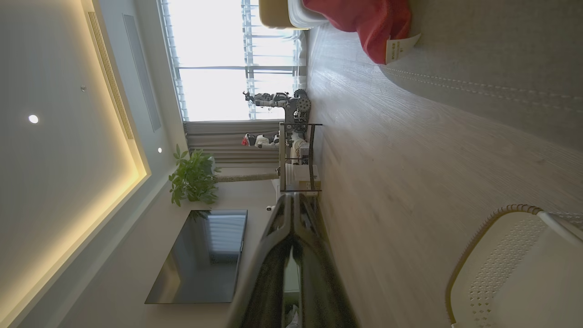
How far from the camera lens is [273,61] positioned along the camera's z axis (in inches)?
145.96

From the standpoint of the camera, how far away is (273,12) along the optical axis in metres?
2.483

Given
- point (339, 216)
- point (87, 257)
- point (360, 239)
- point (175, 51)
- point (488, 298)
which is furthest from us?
point (175, 51)

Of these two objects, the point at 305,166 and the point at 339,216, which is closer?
the point at 339,216

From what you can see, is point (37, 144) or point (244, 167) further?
point (244, 167)

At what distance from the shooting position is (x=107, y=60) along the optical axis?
2.830 m

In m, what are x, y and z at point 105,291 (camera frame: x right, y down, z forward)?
(-2.037, 1.413, 2.417)

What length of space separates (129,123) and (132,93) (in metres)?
0.497

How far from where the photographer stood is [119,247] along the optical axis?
275.2cm

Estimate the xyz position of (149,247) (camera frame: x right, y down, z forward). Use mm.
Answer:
(-1876, 1117, 2974)

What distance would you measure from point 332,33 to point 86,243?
3.285 m

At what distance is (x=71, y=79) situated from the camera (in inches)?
96.98

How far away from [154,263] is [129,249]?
42.9 centimetres

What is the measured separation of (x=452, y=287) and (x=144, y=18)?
4.583 metres

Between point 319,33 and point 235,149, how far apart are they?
2.445 meters

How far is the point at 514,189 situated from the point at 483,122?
17.2 cm

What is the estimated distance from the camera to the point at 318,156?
9.236 feet

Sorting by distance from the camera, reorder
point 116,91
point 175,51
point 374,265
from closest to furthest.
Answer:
point 374,265
point 116,91
point 175,51

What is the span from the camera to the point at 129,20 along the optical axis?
3212mm

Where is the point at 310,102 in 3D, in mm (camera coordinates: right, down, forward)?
(293, -897, 3312)

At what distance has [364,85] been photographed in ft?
4.217

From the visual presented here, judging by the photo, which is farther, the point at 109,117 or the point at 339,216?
the point at 109,117

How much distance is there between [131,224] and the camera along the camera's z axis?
3.033 meters
